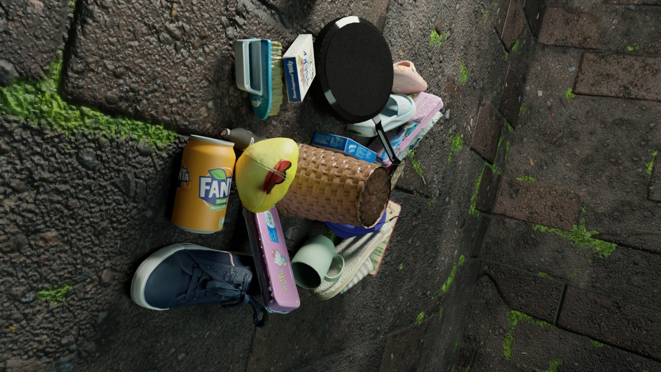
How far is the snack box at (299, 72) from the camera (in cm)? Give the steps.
Edge pixels: (296, 37), (302, 101)
True span: about 11.7 cm
Apparent span = sqrt((302 - 296)^2 + (101 - 37)^2) = 64 px
Focal length: about 470 px
Distance = focal length * true span / apparent span = 470 * 11.7 / 64 = 85.9 cm
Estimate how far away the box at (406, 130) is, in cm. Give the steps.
Edge pixels: (434, 94), (376, 162)
True span: about 23.5 cm
Apparent span = sqrt((434 - 376)^2 + (162 - 94)^2) = 89 px
Distance = focal length * true span / apparent span = 470 * 23.5 / 89 = 124.1 cm
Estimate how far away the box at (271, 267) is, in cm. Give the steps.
Edge pixels: (259, 212), (285, 313)
True span: about 18.8 cm
Apparent span = sqrt((285 - 259)^2 + (313 - 212)^2) = 104 px
Distance = focal length * true span / apparent span = 470 * 18.8 / 104 = 85.0 cm
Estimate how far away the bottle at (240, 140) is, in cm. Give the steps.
Edge pixels: (220, 133), (265, 138)
True span: about 7.9 cm
Apparent span = sqrt((265 - 220)^2 + (138 - 133)^2) = 45 px
Distance = focal length * true span / apparent span = 470 * 7.9 / 45 = 82.5 cm
